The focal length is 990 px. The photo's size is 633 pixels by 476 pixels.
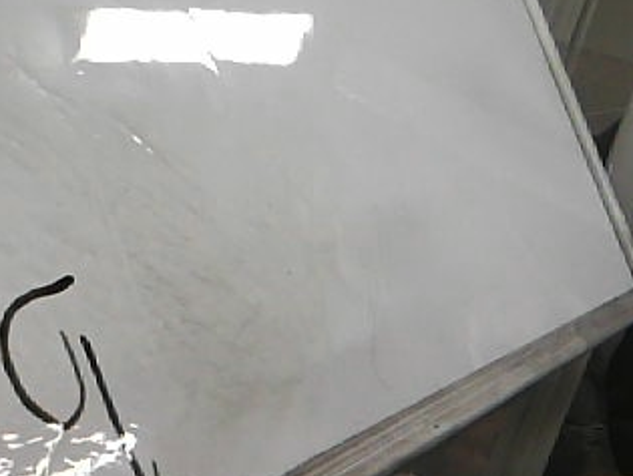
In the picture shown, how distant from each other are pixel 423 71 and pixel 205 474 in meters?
0.306

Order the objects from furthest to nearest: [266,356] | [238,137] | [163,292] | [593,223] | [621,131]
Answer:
[621,131]
[593,223]
[238,137]
[266,356]
[163,292]

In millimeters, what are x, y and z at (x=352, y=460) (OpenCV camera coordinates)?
(14, 86, 384)

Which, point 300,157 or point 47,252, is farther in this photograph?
point 300,157

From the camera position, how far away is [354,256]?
0.441m

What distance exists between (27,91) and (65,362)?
0.090 metres

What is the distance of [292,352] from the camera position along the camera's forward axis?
0.380 metres

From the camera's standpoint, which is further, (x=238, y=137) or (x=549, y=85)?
(x=549, y=85)

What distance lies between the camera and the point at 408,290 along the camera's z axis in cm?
47.0

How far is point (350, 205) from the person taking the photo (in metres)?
0.452

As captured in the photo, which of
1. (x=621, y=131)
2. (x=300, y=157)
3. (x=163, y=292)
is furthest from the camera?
(x=621, y=131)

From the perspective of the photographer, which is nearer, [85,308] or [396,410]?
[85,308]

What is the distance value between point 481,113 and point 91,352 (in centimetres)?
36.4

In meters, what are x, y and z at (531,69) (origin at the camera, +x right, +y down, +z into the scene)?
(0.144, -0.114, 0.696)

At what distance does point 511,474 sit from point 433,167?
0.337 metres

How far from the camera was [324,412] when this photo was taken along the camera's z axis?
0.384 metres

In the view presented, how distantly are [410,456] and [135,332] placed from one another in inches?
5.84

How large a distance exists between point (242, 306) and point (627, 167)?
0.467 m

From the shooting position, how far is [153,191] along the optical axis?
34.7 centimetres

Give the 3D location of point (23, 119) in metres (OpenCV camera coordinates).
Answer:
(-0.093, -0.038, 0.308)

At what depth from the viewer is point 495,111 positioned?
2.039 feet

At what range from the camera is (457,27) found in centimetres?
61.4

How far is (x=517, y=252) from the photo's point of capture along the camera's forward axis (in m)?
0.582
